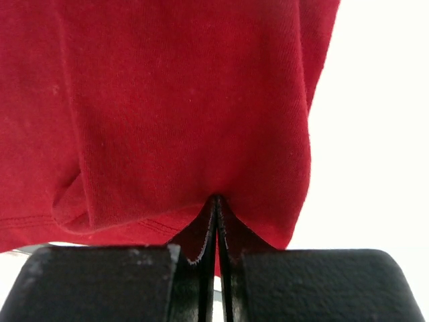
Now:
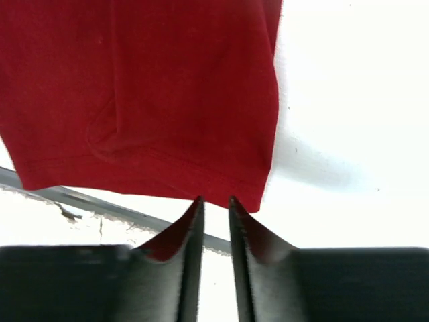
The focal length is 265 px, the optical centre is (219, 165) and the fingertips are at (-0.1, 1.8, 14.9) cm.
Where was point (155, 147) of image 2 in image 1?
[145, 219]
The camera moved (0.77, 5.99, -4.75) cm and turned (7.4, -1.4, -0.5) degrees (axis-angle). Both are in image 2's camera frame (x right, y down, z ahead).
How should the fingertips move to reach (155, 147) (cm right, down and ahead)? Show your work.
Same point in image 1: (145, 219)
Lens distortion: small
Corrected for the turn = (145, 219) rotated by (-7.4, 1.4, 0.5) degrees = (149, 255)
Disparity in y = 255 − 147 = 108 px
Pixels from centre = 255 − 165 = 90 px
Depth = (focal length × move down − pixels from centre × move ahead) / disparity = (265 × 5.99 − 90 × (-4.75)) / 108 = (1587.35 − (-427.5)) / 108 = 2014.85 / 108 = 18.7 cm
Right of the camera = (x − centre x) × depth / focal length = (155 − 219) × 18.7 / 265 = -4.5 cm
Down from the camera = (y − centre y) × depth / focal length = (147 − 165) × 18.7 / 265 = -1.3 cm
From the fingertips = (right, down, depth) − fingertips = (-4.5, -1.3, 18.7) − (-0.1, 1.8, 14.9) = (-4.4, -3.1, 3.8) cm
Between the fingers? no
